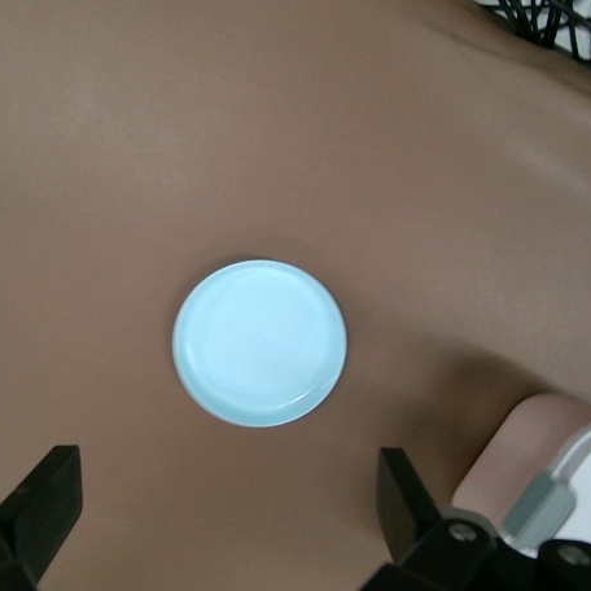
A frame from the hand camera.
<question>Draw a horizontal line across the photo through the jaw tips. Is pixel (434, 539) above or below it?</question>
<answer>below</answer>
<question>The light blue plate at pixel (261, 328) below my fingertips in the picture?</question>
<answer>no</answer>
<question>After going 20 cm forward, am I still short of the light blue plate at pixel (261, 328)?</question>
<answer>yes</answer>
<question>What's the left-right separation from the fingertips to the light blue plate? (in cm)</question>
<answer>1.0 cm to the right</answer>
